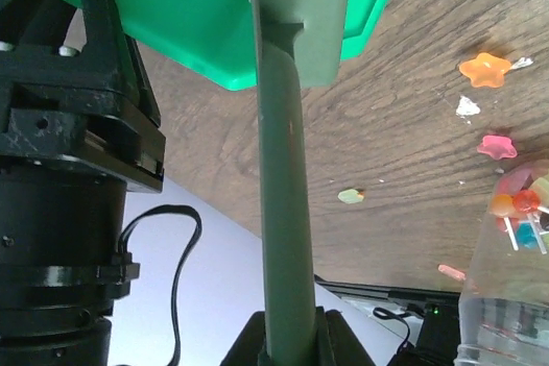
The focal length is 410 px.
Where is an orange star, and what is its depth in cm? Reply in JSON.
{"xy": [486, 71], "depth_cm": 19.3}
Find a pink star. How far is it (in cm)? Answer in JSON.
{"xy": [498, 147], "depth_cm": 23.6}
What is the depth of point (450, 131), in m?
0.252
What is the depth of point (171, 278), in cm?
67.7
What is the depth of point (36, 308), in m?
0.129
